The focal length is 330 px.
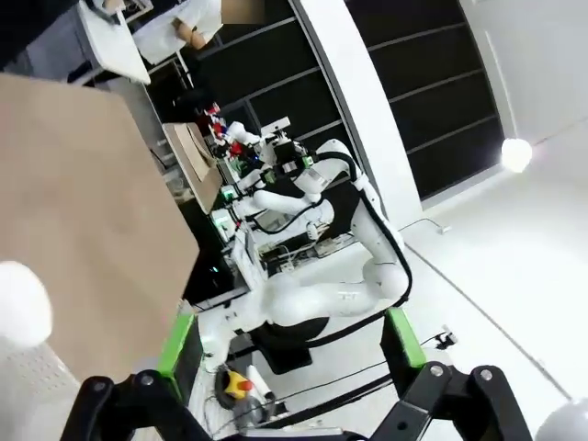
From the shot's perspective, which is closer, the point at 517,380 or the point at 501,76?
the point at 517,380

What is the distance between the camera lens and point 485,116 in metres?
5.076

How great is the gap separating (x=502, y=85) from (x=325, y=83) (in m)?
3.045

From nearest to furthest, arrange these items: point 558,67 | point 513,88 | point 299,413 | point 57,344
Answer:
point 57,344, point 299,413, point 558,67, point 513,88

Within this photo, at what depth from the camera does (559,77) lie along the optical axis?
10.178ft

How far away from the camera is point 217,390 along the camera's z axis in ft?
3.261

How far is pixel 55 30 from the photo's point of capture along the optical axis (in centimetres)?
204.0

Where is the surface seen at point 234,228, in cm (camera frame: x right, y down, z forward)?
(-38.0, 0.9, 214.9)

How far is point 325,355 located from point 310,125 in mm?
3386

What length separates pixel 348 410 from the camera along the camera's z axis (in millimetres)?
2544

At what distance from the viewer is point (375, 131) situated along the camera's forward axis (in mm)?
4924

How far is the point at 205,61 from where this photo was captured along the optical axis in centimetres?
452.0

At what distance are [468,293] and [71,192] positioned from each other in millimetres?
3631

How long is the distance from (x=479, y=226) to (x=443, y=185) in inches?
55.99

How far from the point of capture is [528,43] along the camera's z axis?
130.72 inches

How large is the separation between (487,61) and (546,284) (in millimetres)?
3919

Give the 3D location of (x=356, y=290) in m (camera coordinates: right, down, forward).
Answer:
(0.194, 0.194, 0.984)

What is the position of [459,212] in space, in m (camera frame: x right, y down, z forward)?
(2.580, -0.220, 4.699)

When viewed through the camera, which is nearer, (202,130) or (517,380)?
(517,380)

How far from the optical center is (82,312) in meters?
0.404

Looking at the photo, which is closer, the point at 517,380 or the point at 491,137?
the point at 517,380

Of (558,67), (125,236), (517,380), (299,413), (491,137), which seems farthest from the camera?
(491,137)

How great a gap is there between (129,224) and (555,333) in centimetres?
322.0
